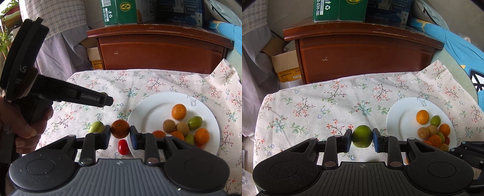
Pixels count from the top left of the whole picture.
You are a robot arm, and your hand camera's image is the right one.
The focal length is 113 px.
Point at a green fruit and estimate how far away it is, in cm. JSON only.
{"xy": [362, 136], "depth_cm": 13.5}
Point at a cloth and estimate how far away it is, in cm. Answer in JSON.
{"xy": [310, 108], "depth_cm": 24.1}
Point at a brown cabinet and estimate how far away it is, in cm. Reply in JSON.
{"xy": [363, 55], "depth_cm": 28.5}
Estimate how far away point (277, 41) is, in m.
0.376
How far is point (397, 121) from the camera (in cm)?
23.7
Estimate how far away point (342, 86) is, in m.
0.290
